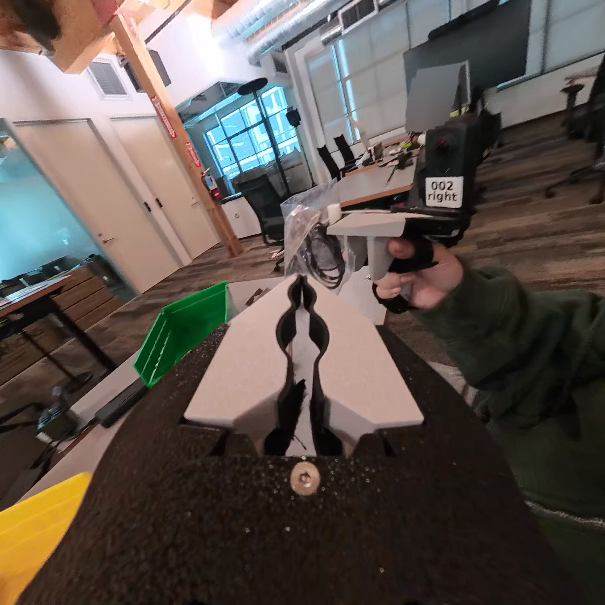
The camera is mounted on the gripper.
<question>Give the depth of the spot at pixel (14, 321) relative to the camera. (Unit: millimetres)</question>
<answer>Around 1338 millimetres</answer>
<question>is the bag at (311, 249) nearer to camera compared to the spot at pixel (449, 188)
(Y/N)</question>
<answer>Y</answer>
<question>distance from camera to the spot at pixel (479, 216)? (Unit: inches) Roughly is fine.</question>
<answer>Around 95 inches</answer>
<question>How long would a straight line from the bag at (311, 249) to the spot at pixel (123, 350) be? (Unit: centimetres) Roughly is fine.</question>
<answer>Around 299 centimetres</answer>
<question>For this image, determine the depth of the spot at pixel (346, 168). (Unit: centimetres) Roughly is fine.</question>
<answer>Around 316 centimetres</answer>
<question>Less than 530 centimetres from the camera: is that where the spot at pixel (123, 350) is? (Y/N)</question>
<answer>Y</answer>
